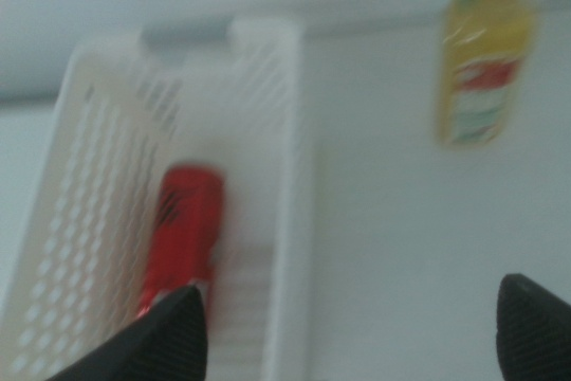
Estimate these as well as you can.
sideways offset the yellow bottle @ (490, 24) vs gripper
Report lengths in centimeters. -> right 9.4 centimeters
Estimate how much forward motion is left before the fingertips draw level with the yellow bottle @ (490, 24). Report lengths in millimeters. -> 227 millimeters
